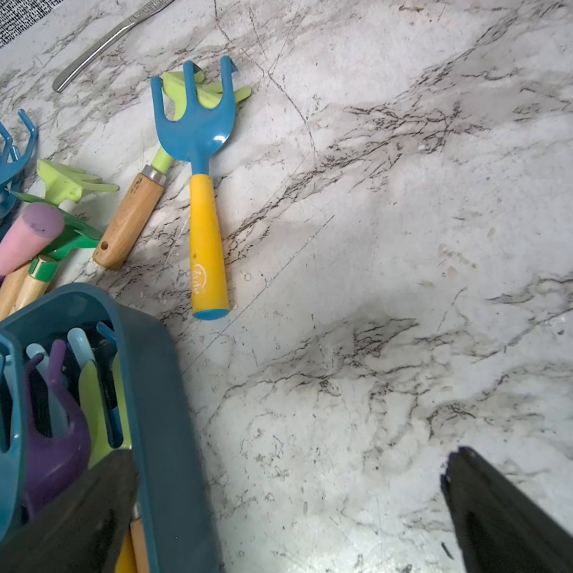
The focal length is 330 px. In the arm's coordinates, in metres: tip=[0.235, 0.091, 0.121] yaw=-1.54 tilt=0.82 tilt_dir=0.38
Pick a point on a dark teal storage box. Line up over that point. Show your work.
Dark teal storage box: pixel (177, 523)
Where the gripper would land: (356, 430)
Error right in the picture ~ -0.090 m
Error up in the picture ~ -0.043 m
Picture right, in the arm's axes = (cos(yaw), sin(yaw)) = (cos(-1.54), sin(-1.54)) = (0.031, -1.000)
Picture up, in the arm's axes = (-sin(yaw), cos(yaw)) = (1.000, 0.031)
Move = error right * picture right + error up * picture up = -0.090 * (0.031, -1.000) + (-0.043) * (1.000, 0.031) = (-0.046, 0.089) m
New position = tip + move = (0.235, 0.091) + (-0.046, 0.089) = (0.189, 0.180) m
Distance to move = sqrt((-0.046)**2 + 0.089**2) = 0.100 m
Lined up to begin with (within 0.02 m)? 0.100 >= 0.02, so no
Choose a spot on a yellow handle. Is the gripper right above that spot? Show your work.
Yellow handle: pixel (206, 255)
Where the gripper would land: (356, 430)
Error right in the picture ~ -0.096 m
Error up in the picture ~ 0.107 m
Picture right, in the arm's axes = (cos(yaw), sin(yaw)) = (cos(-1.54), sin(-1.54)) = (0.031, -1.000)
Picture up, in the arm's axes = (-sin(yaw), cos(yaw)) = (1.000, 0.031)
Move = error right * picture right + error up * picture up = -0.096 * (0.031, -1.000) + 0.107 * (1.000, 0.031) = (0.104, 0.099) m
New position = tip + move = (0.235, 0.091) + (0.104, 0.099) = (0.339, 0.190) m
Distance to move = sqrt(0.104**2 + 0.099**2) = 0.144 m
Lined up (within 0.02 m)? 0.144 >= 0.02, so no
